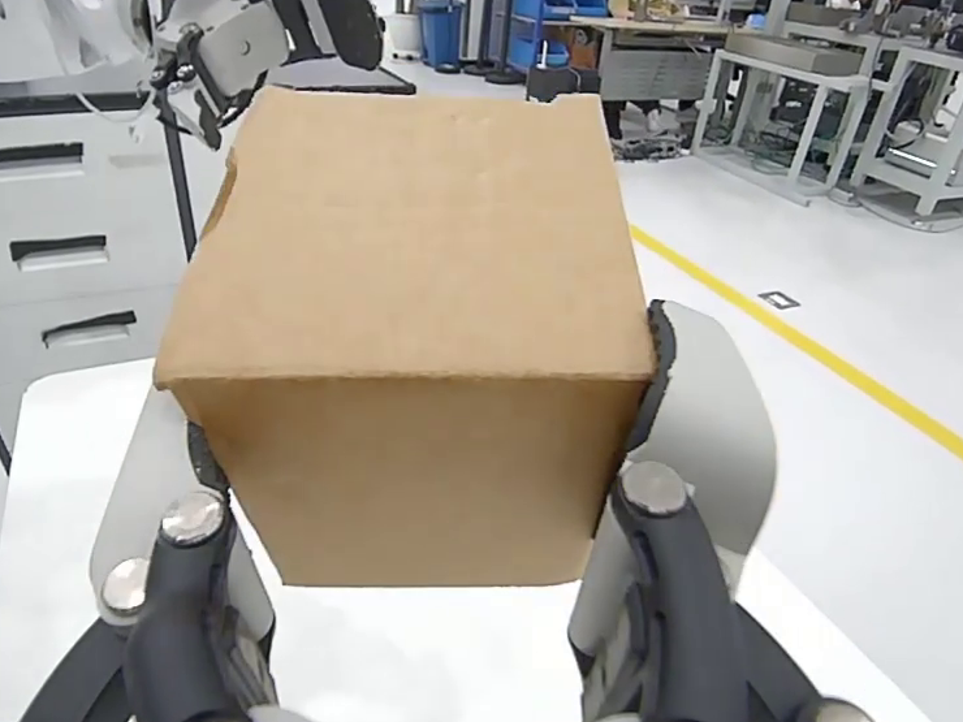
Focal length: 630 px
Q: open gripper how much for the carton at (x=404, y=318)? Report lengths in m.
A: Approximately 0.077 metres.
